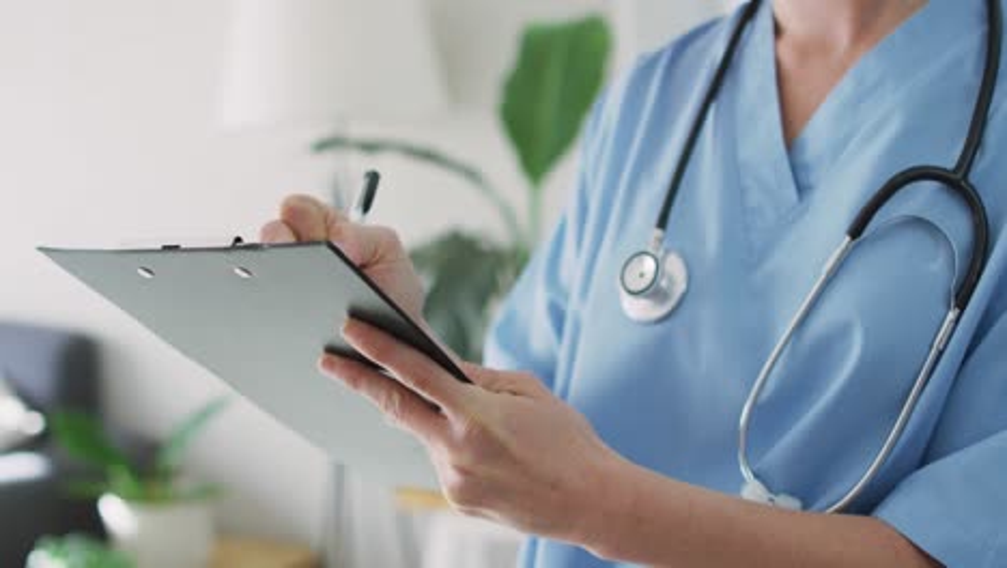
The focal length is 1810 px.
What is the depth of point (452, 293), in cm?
202.6
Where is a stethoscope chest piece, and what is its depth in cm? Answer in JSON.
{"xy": [653, 285], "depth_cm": 106.9}
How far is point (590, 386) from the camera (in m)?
1.099
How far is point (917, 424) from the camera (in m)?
0.984
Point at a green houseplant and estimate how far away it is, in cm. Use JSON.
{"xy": [534, 145], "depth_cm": 208.2}
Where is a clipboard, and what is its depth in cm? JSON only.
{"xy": [272, 334], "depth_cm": 94.2}
